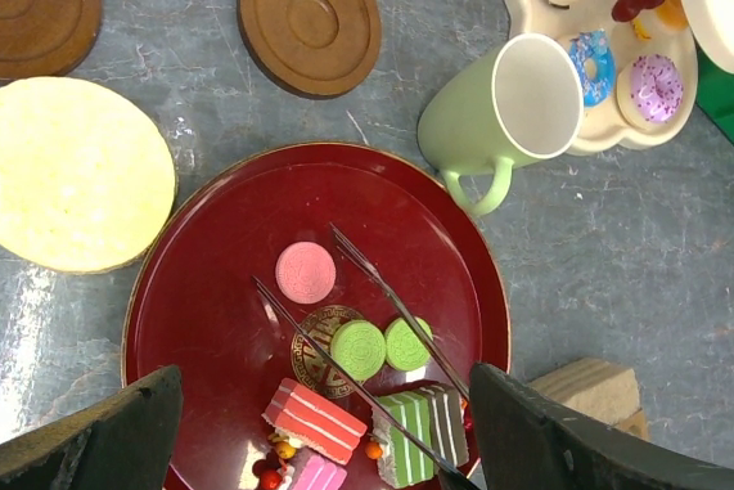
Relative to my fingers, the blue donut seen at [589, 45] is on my right.
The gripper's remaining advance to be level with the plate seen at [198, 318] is five inches.
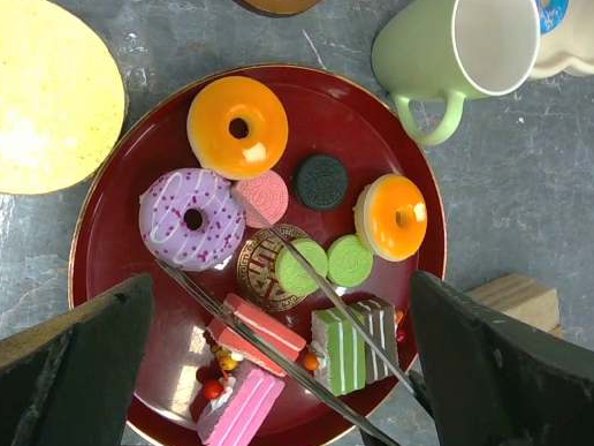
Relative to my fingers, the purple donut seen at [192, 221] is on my left.
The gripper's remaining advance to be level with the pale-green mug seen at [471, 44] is ten inches.
